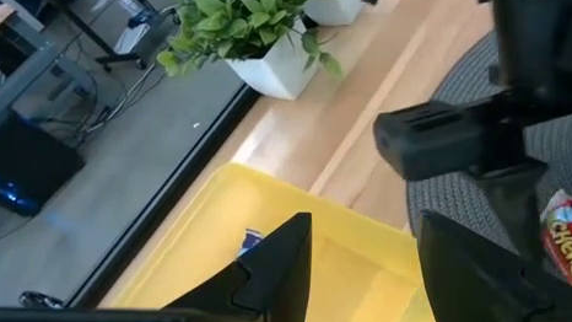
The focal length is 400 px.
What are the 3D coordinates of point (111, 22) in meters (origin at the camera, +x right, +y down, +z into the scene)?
(-1.503, -1.194, 3.528)

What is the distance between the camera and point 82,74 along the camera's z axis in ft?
9.60

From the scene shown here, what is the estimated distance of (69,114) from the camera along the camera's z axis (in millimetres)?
2910

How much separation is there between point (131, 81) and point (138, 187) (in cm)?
124.8

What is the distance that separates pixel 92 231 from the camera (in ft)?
6.99

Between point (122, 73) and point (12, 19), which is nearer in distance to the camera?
point (12, 19)

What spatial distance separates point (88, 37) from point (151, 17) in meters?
0.60

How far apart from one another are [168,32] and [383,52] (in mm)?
3077

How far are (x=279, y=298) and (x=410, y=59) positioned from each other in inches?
13.84

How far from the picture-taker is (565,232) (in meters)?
0.20

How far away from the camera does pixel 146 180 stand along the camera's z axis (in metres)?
2.17

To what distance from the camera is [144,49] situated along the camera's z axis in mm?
3041

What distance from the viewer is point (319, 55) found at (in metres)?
0.39

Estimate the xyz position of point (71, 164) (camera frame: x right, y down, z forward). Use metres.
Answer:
(-1.357, 0.019, 2.626)

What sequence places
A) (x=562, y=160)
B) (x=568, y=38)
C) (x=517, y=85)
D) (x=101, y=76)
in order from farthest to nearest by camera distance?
(x=101, y=76), (x=562, y=160), (x=517, y=85), (x=568, y=38)

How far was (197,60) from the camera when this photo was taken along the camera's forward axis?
384 millimetres

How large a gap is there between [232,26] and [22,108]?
113.06 inches

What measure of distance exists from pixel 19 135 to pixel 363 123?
2.61 metres

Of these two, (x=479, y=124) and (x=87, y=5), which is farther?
(x=87, y=5)

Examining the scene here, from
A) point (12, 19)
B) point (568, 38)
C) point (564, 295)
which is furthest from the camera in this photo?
point (12, 19)

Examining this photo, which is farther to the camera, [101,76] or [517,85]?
[101,76]

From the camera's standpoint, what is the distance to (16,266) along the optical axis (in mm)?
2314

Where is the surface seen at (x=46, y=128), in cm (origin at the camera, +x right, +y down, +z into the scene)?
(-157.5, -21.5, 272.5)
